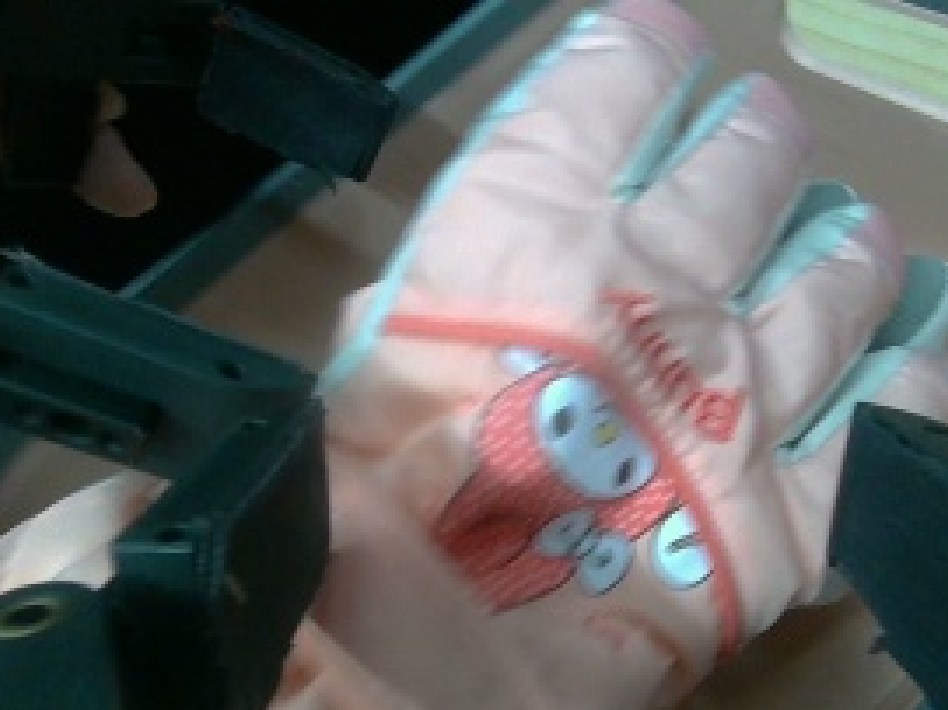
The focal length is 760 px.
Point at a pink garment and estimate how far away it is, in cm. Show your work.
Location: (603, 341)
Endpoints: (344, 325), (737, 646)
Apparent span = √((737 − 344)² + (646 − 325)²) = 507 px
True span ≈ 8.6 cm
Distance = focal length × true span / apparent span = 760 × 8.6 / 507 = 12.9 cm
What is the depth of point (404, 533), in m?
0.108
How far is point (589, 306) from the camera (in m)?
0.122
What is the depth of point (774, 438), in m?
0.130
